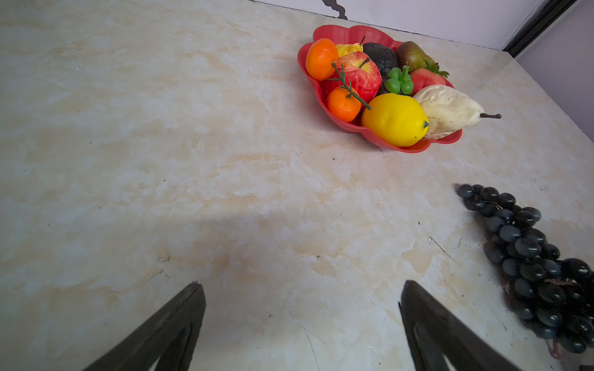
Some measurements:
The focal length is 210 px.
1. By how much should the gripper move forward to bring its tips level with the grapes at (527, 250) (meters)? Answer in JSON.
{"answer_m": 0.108}
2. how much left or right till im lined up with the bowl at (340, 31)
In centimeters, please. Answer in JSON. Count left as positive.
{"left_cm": -6.8}
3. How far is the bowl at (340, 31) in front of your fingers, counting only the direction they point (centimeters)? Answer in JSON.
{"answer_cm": 34.7}
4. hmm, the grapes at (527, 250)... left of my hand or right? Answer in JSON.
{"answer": "right"}
